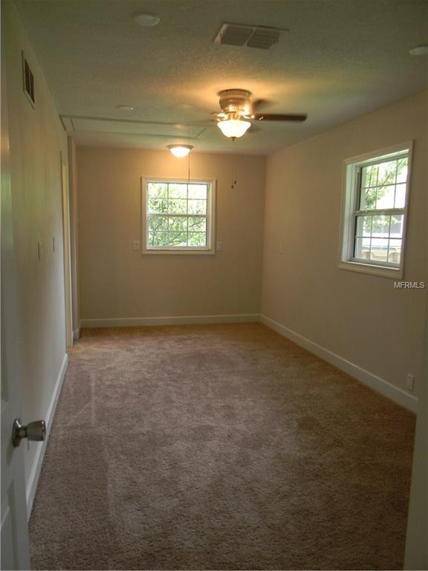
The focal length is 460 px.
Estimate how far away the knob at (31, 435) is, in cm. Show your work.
Edge pixels: (12, 433), (46, 433)
Real size: about 8.0 cm
Size in pixels = 46 - 12 = 34 px
Depth = focal length * real size / size in pixels = 460 * 8.0 / 34 = 108.2 cm
